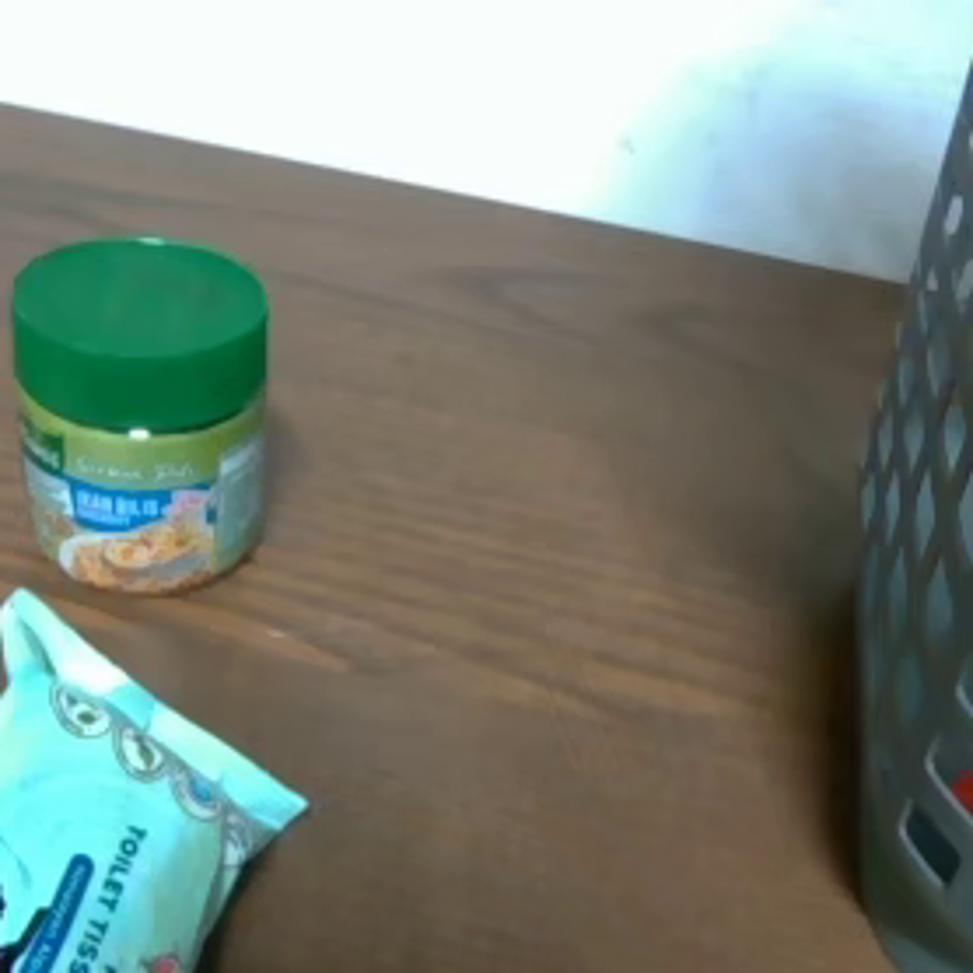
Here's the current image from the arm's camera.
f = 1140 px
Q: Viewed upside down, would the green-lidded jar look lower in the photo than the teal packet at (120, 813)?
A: yes
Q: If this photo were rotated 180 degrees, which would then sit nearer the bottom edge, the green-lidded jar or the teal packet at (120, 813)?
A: the green-lidded jar
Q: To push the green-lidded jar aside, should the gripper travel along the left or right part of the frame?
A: left
